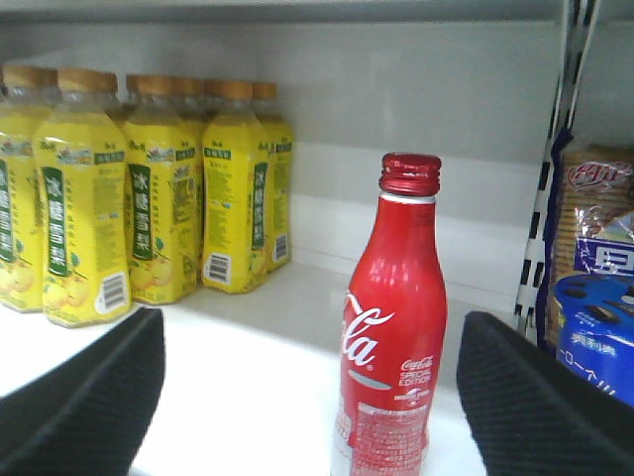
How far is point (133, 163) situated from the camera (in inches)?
17.50

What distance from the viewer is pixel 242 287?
20.07 inches

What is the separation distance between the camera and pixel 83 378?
8.2cm

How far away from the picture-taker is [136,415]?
0.303ft

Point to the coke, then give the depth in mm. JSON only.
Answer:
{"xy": [391, 328], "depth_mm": 229}

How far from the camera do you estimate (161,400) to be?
0.35 metres

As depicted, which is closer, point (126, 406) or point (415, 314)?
point (126, 406)

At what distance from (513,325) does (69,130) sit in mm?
437

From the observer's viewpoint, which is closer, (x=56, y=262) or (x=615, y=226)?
(x=615, y=226)

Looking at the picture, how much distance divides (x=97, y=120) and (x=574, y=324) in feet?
1.22

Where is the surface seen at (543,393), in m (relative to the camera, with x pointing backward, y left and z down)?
(-0.081, -0.038, 0.028)

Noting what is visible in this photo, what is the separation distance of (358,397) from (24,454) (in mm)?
204

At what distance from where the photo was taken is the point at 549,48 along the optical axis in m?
0.44

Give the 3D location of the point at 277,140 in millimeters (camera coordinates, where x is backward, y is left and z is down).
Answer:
(-535, 41, -90)

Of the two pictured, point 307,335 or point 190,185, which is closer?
point 307,335

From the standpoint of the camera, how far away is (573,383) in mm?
85

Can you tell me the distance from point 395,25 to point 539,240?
259 millimetres

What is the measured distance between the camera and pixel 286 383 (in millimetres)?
369
